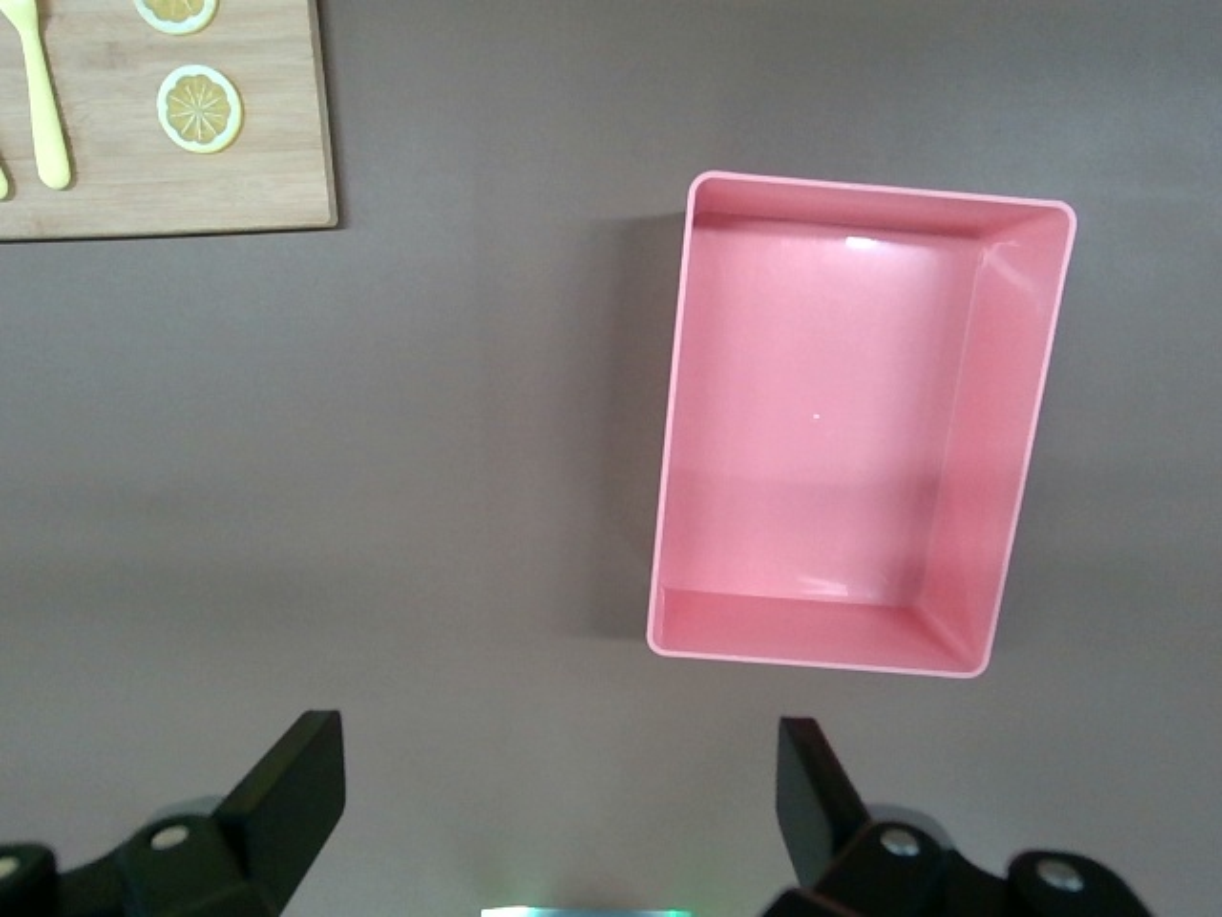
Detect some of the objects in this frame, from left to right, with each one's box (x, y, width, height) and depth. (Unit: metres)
wooden cutting board: [0, 0, 336, 239]; 0.518 m
yellow plastic utensil: [0, 0, 71, 189]; 0.527 m
lemon slice: [157, 65, 85, 88]; 0.523 m
pink plastic bin: [647, 172, 428, 504]; 0.573 m

